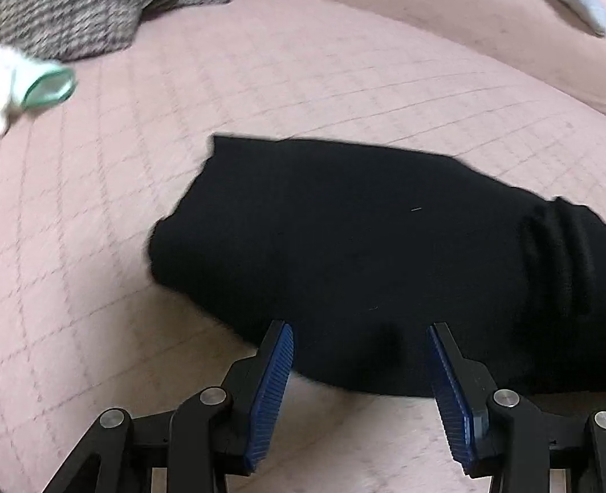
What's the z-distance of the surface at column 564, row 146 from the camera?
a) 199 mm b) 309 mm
b)
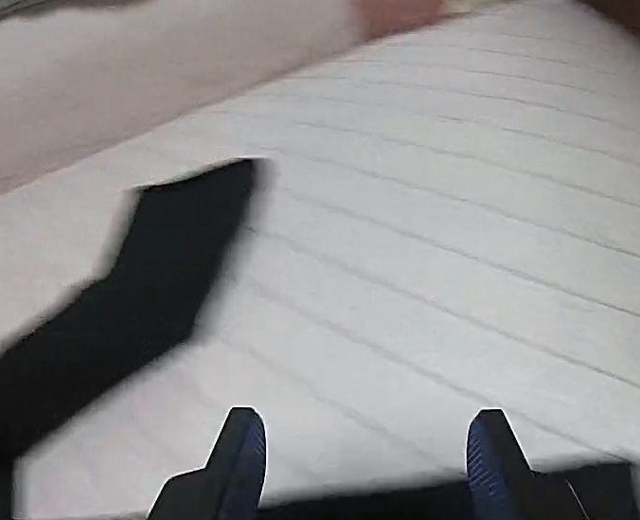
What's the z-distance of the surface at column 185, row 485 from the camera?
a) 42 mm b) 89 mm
b)
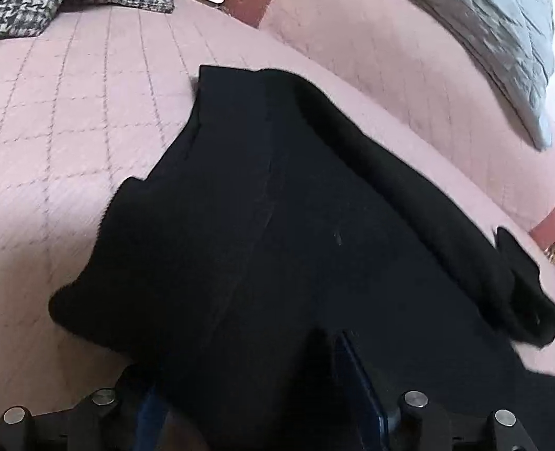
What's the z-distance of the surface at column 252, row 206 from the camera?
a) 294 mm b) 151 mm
b)
